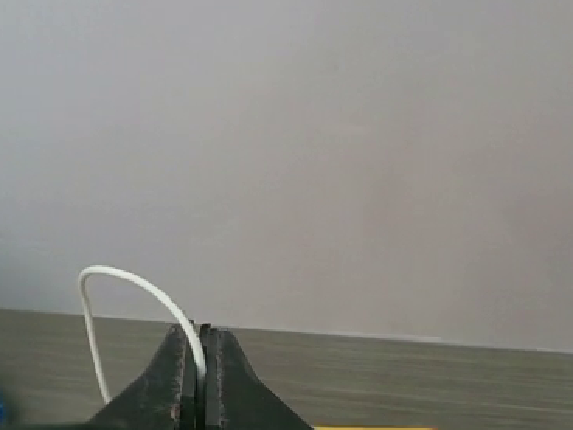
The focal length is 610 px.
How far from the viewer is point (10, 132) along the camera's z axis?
36.2cm

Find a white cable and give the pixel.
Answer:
(154, 291)

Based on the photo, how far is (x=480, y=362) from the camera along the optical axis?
40.8 centimetres

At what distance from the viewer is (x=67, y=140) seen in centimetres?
35.4

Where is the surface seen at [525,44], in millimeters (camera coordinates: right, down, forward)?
(91, -65, 252)

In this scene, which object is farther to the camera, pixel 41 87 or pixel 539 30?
pixel 41 87

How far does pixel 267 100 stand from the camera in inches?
11.81

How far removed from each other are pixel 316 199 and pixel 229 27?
11.1 cm

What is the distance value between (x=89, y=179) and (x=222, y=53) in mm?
143

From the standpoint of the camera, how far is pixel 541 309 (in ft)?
1.225

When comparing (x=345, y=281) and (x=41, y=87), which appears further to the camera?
(x=345, y=281)

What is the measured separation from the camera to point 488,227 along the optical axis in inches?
13.05

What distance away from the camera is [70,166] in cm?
37.3

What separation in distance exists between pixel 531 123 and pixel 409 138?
5.2 cm

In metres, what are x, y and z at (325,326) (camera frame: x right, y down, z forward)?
(0.028, 0.082, 0.447)

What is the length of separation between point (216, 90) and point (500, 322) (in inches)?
9.04

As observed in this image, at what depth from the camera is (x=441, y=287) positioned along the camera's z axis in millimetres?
380

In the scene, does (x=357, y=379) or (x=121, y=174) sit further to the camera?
(x=357, y=379)
